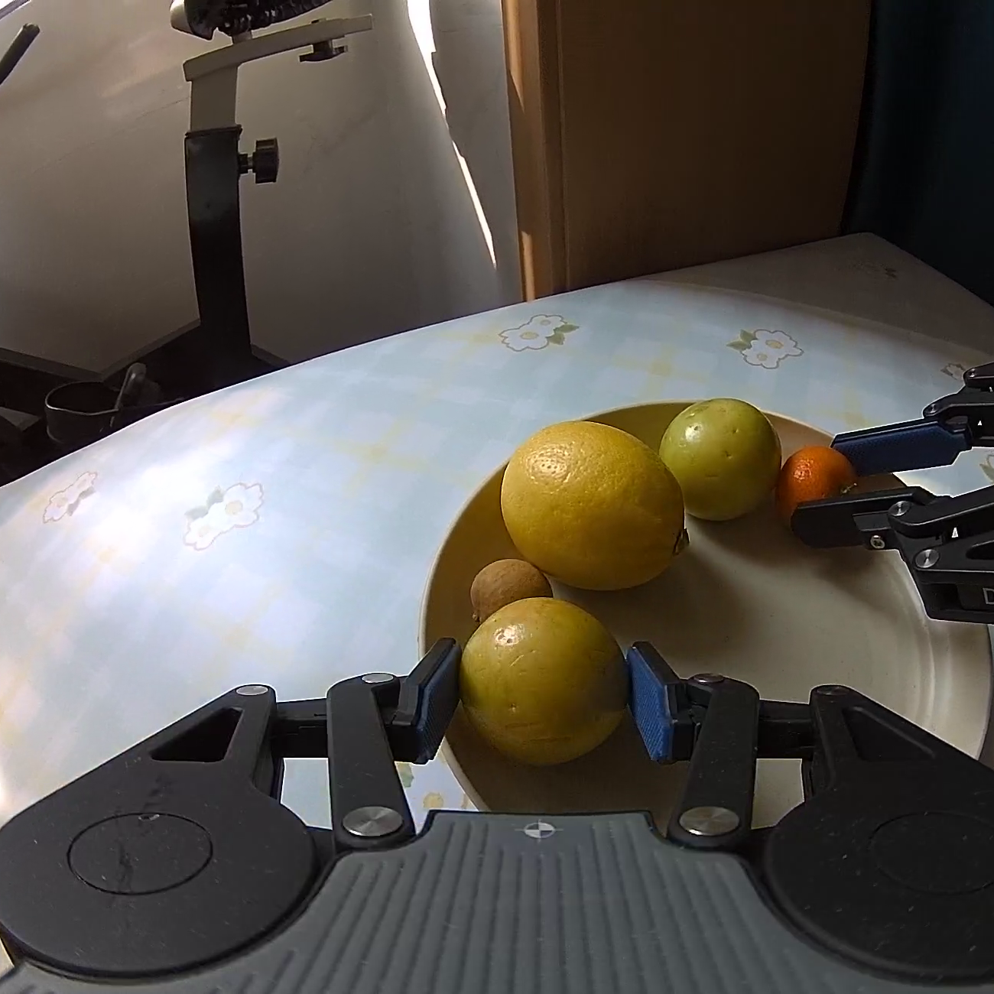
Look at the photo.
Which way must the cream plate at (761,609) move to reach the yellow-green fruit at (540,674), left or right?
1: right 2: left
2
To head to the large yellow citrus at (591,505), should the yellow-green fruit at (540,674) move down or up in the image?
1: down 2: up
2
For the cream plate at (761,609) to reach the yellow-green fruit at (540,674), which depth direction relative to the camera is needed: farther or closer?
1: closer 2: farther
1
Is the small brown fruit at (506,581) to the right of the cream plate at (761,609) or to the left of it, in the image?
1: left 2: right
1
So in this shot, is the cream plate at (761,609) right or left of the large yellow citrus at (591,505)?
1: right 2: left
1
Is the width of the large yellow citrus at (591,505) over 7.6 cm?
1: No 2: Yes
1
